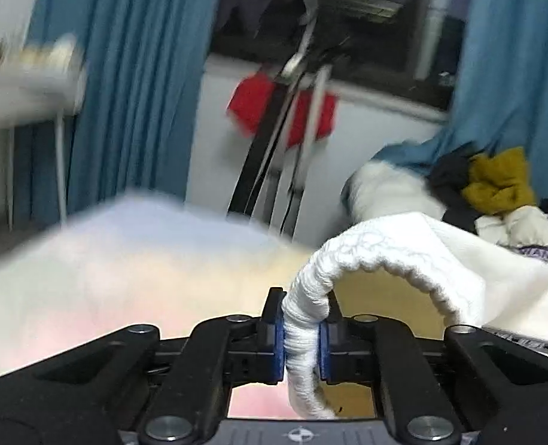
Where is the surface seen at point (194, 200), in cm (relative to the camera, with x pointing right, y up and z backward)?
(-33.9, 9.1, -189.2)

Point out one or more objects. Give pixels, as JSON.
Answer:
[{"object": "cream sweatshirt", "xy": [494, 271]}]

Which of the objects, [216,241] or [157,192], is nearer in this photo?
[216,241]

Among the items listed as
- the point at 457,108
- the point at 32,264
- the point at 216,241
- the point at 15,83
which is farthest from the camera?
the point at 457,108

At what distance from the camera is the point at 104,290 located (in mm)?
494

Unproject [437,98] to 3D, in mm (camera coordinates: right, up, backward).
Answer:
(646, 489, -1647)

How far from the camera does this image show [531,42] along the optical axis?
4.524ft

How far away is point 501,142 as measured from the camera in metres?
1.524

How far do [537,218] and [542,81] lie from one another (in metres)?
0.663

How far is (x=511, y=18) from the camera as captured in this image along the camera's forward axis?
136.2 centimetres

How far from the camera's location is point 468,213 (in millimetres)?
1237

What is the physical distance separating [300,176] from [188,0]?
82.2cm

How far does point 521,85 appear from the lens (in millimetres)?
1429

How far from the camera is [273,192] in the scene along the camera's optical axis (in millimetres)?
1554

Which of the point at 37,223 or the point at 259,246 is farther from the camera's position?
the point at 37,223

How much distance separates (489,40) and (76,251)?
147.6cm

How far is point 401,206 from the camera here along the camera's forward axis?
1252 millimetres

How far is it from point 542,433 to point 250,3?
1.965m
